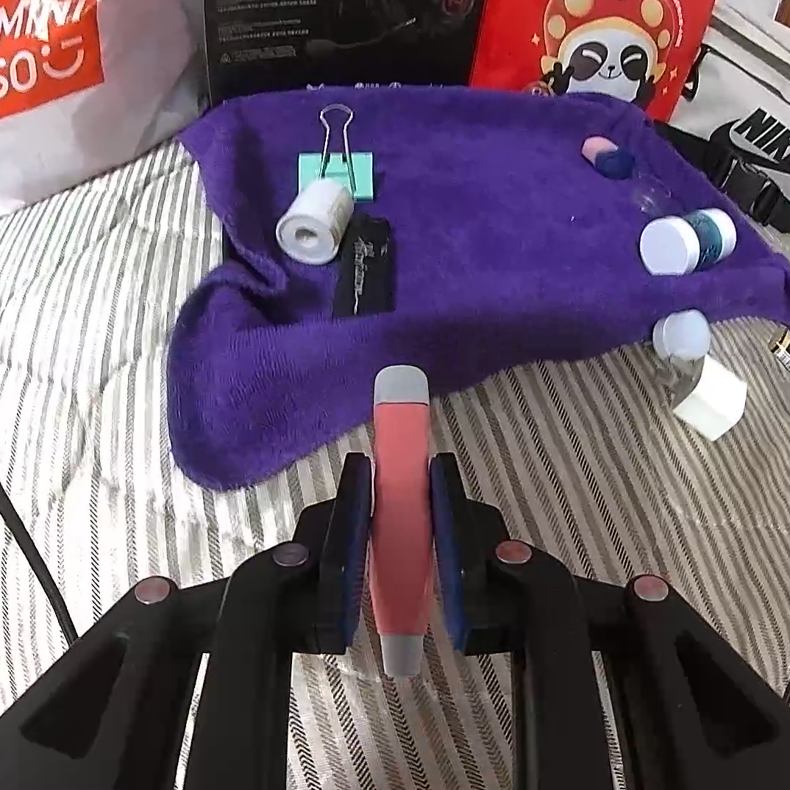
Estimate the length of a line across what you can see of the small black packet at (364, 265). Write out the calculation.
Real size ≈ 2.5 cm
Opposite edges: (337, 265), (395, 267)
Size in the image = sqrt((395 - 337)^2 + (267 - 265)^2) = 58 px
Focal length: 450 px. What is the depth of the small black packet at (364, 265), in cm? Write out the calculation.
Depth = focal length * real size / size in the image = 450 * 2.5 / 58 = 19.4 cm
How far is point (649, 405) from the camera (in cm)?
18.6
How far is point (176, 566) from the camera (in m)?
0.127
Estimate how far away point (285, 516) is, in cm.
14.3
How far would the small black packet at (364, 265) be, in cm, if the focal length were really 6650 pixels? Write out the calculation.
Depth = focal length * real size / size in the image = 6650 * 2.5 / 58 = 286.6 cm
